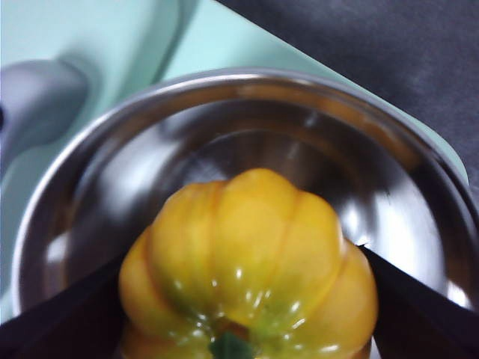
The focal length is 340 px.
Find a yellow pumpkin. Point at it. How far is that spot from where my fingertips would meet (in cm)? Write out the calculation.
Where the fingertips would meet: pixel (248, 259), depth ~ 12.3 cm
Yellow pumpkin: pixel (247, 256), depth ~ 7.5 cm
Forward = object depth - fingertip depth = 7.5 - 12.3 = -4.8 cm
Right of the fingertips ~ -0.1 cm
Down from the fingertips ~ -1.2 cm
Straight-line distance = sqrt(forward**2 + right**2 + down**2) = sqrt((-4.8)**2 + (-0.1)**2 + (-1.2)**2) = 4.9 cm
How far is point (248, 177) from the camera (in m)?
0.090
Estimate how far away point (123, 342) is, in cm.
8.5
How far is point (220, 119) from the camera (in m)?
0.145
